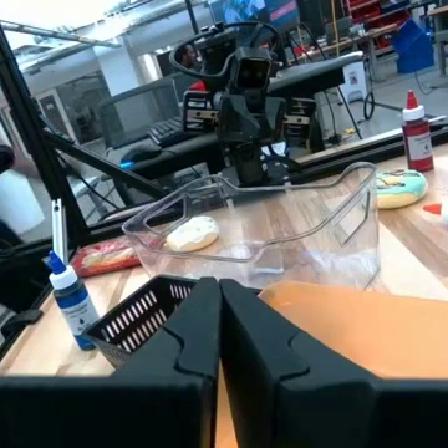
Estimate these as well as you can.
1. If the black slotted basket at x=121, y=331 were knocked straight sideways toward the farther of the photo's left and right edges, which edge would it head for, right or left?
right
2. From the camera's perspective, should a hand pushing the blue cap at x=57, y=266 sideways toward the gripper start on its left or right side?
left
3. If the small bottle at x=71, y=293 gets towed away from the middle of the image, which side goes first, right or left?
left
